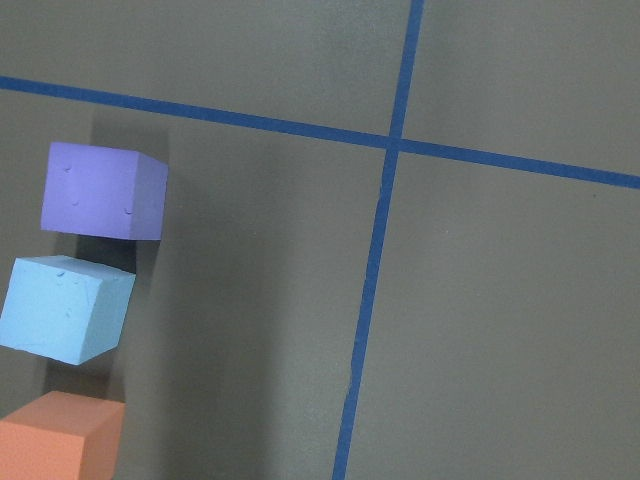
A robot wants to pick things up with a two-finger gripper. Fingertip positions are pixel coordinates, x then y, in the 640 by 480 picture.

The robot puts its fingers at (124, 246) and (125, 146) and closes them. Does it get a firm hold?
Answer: Yes

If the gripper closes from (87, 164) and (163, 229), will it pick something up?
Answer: No

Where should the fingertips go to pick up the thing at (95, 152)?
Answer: [[106, 246], [114, 141]]

